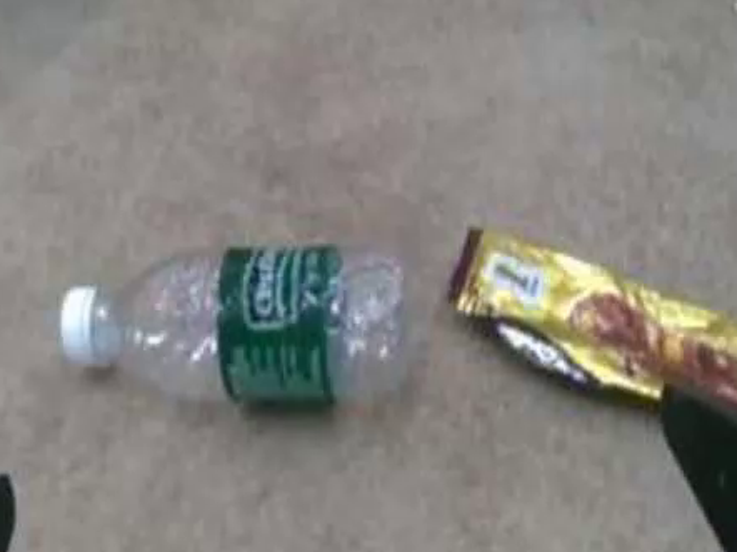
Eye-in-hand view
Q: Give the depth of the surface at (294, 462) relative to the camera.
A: 38.6cm
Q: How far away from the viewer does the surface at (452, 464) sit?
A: 38.7cm
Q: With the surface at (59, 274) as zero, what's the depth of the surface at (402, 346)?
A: -9.8cm
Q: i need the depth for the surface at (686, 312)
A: 43.4cm
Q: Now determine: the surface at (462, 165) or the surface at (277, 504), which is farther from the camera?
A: The surface at (462, 165)
